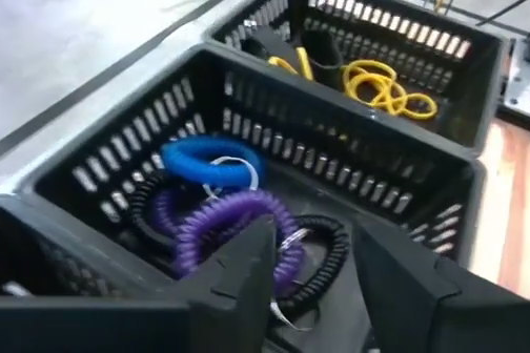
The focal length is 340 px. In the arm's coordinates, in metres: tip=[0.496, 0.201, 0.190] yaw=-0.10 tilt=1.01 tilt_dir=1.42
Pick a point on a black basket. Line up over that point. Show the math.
Black basket: at (444, 55)
Spot straight below the gripper: (302, 268)
Gap right in the image ~ 0.107 m
Gap up in the image ~ 0.162 m
Image right, in the arm's axes = (cos(yaw), sin(yaw)) = (cos(-0.10), sin(-0.10)) = (0.995, -0.100)
Image up, in the arm's axes = (-sin(yaw), cos(yaw)) = (0.100, 0.995)
Move = gap right * image right + gap up * image up = 0.107 * (0.995, -0.100) + 0.162 * (0.100, 0.995) = (0.123, 0.150) m
Goal = tip + move = (0.496, 0.201) + (0.123, 0.150) = (0.619, 0.351) m
Distance to move = sqrt(0.123**2 + 0.150**2) = 0.194 m
Lined up before moving (within 0.02 m)? 0.194 >= 0.02, so no
